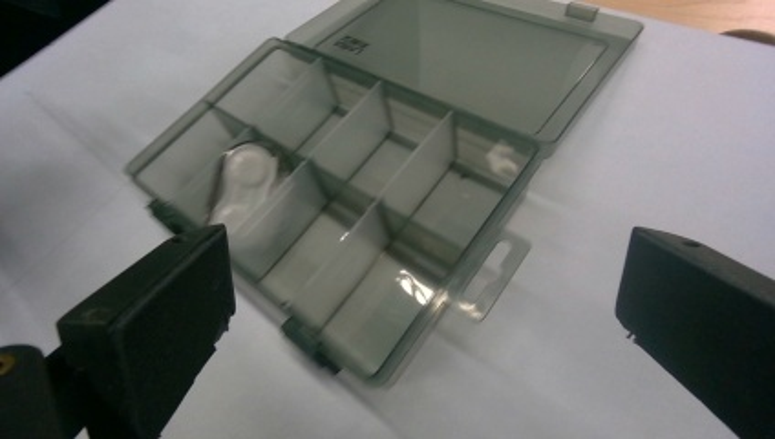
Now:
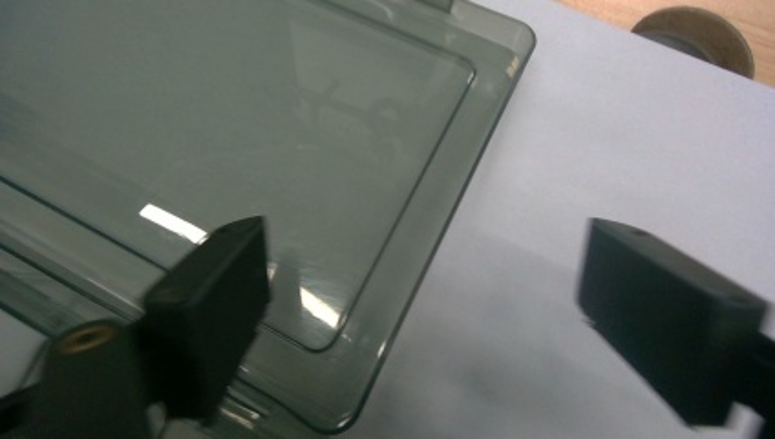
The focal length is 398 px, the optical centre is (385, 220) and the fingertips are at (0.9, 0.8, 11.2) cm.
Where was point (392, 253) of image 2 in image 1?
[557, 119]
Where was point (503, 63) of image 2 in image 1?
[624, 42]
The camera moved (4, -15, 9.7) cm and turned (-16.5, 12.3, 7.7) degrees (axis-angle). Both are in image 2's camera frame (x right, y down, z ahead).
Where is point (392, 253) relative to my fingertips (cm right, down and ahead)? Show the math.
Match in image 1: (557, 119)
Lens distortion: small
Without the rotation = (557, 119) rotated by (16.5, -12.3, -7.7) degrees = (454, -24)
Shift in y = -24 - 253 = -277 px
Pixels from centre = -24 - 220 = -244 px
Depth = (focal length * move down - pixels from centre * move ahead) / shift = (398 * (-15) - (-244) * 9.7) / (-277) = (-5970 - (-2366.8)) / (-277) = -3603.2 / (-277) = 13.0 cm
Right of the camera = (x - centre x) * depth / focal length = (392 - 385) * 13.0 / 398 = 0.2 cm
Down from the camera = (y - centre y) * depth / focal length = (253 - 220) * 13.0 / 398 = 1.1 cm
Offset = (right, down, depth) - fingertips = (0.2, 1.1, 13.0) - (0.9, 0.8, 11.2) = (-0.7, 0.3, 1.8) cm
Between the fingers? no
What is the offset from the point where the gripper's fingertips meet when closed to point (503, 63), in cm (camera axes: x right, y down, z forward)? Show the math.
Match in image 1: (624, 42)
Lens distortion: small
Without the rotation = (624, 42) rotated by (16.5, -12.3, -7.7) degrees = (518, -122)
Shift in y = -122 - 63 = -185 px
Pixels from centre = -122 - 220 = -342 px
Depth = (focal length * move down - pixels from centre * move ahead) / shift = (398 * (-15) - (-342) * 9.7) / (-185) = (-5970 - (-3317.4)) / (-185) = -2652.6 / (-185) = 14.3 cm
Right of the camera = (x - centre x) * depth / focal length = (503 - 385) * 14.3 / 398 = 4.2 cm
Down from the camera = (y - centre y) * depth / focal length = (63 - 220) * 14.3 / 398 = -5.6 cm
Offset = (right, down, depth) - fingertips = (4.2, -5.6, 14.3) - (0.9, 0.8, 11.2) = (3.3, -6.4, 3.1) cm
Between the fingers? no
